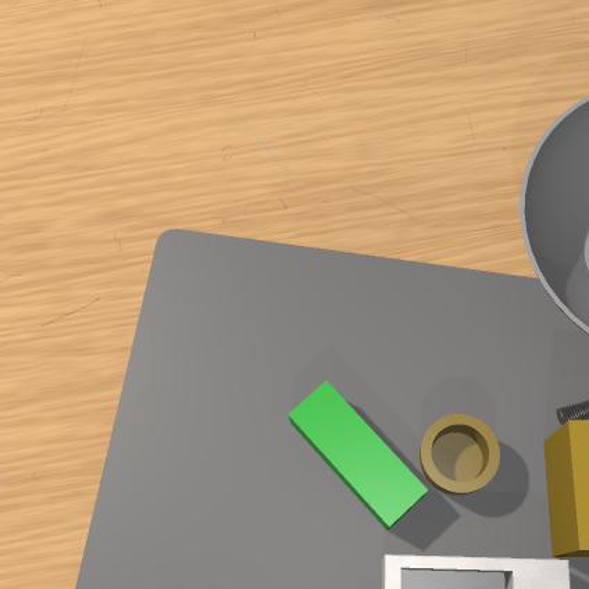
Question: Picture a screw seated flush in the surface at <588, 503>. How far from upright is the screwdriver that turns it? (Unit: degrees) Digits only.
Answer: 0

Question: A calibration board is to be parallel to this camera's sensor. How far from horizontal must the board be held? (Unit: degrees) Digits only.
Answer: 19

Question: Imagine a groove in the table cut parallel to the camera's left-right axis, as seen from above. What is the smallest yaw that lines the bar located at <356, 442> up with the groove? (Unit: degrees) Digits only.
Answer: 49

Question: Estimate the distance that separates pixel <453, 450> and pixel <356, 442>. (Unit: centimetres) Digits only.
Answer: 4.8

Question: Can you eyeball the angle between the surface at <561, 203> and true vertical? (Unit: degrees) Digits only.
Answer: 44

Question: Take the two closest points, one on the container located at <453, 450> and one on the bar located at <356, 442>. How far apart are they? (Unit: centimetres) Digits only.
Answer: 0.4

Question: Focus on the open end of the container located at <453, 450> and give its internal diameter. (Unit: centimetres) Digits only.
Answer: 2.5

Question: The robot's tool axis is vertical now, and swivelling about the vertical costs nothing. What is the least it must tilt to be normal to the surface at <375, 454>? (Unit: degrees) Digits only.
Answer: 0

